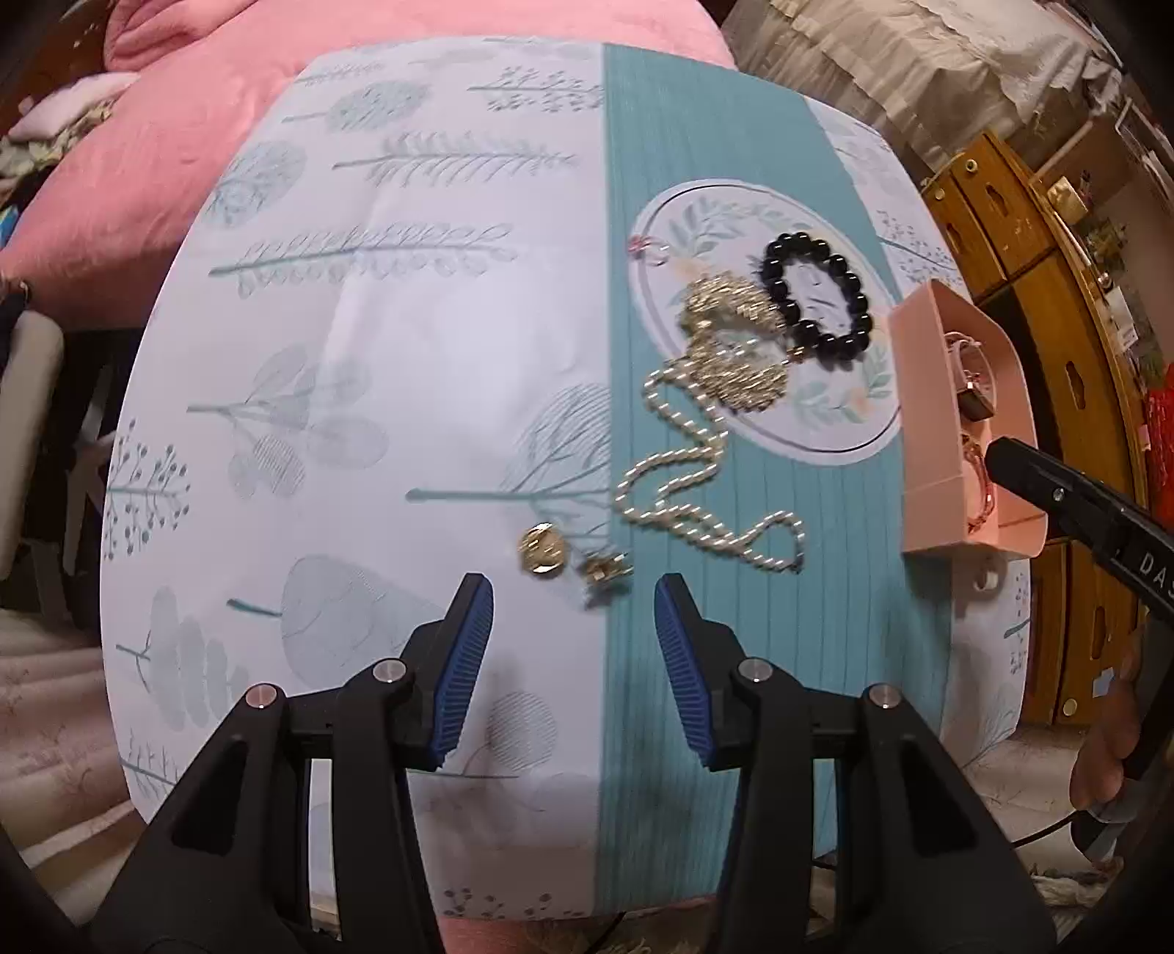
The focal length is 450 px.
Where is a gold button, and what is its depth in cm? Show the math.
Position in the image: (544, 548)
Edges: (542, 523), (542, 574)
Span in pixels = 574 - 523 = 51 px
True span ~ 2.1 cm
Depth = focal length * true span / span in pixels = 450 * 2.1 / 51 = 18.5 cm
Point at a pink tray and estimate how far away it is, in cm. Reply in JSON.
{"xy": [943, 488], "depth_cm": 18.6}
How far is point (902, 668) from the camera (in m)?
0.192
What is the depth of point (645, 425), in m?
0.205
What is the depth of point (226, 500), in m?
0.167
